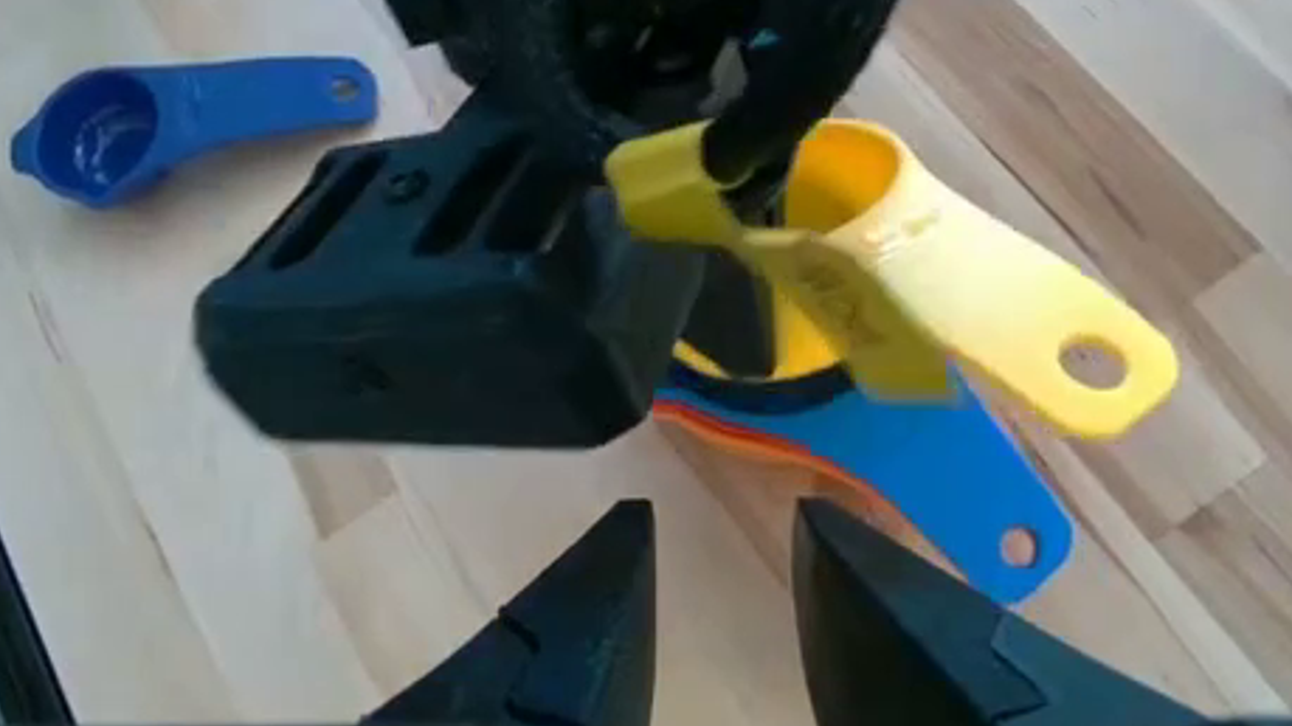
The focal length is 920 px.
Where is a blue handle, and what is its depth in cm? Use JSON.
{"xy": [128, 122], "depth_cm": 34.9}
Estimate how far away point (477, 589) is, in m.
0.294
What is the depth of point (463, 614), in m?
0.293
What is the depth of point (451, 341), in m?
0.096
